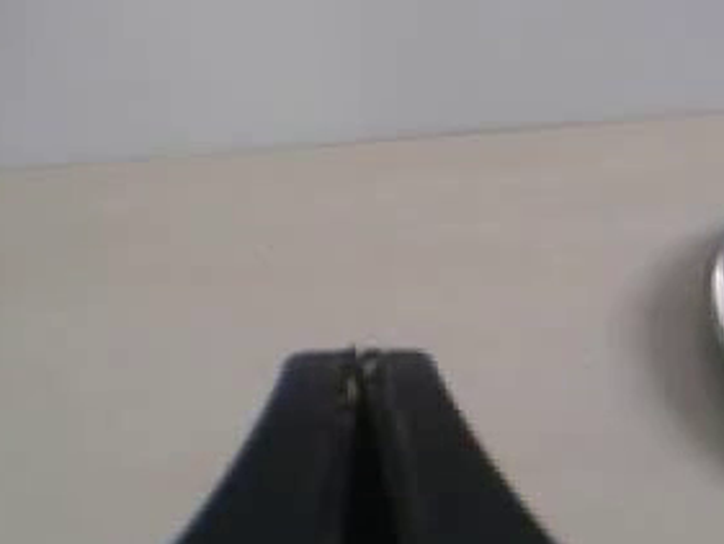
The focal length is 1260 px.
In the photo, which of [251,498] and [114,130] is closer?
[251,498]

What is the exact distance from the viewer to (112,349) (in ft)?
1.818

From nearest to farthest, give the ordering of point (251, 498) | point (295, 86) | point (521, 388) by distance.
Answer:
1. point (251, 498)
2. point (521, 388)
3. point (295, 86)

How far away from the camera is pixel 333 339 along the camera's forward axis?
54.7cm

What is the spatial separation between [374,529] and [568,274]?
485 mm

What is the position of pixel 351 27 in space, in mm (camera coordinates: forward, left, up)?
(673, 6, 131)

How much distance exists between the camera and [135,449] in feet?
1.617

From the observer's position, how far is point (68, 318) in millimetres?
580

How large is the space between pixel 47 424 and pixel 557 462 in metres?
0.199

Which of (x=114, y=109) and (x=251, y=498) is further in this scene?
(x=114, y=109)

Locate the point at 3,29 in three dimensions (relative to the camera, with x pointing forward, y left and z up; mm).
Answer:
(671, 193, 130)

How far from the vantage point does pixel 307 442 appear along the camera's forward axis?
98 millimetres

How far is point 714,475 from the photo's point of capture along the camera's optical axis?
1.485 ft

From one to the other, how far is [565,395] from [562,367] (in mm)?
19

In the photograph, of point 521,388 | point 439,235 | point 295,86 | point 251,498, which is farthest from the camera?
point 295,86

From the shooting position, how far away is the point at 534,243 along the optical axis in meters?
0.601

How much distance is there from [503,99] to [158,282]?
0.223m

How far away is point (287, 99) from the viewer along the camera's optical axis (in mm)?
697

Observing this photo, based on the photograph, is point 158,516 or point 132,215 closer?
point 158,516

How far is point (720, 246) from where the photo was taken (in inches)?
21.46

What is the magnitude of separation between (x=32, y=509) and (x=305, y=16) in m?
0.309

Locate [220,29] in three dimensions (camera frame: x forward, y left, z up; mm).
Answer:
(672, 77, 130)

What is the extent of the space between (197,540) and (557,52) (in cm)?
62.3
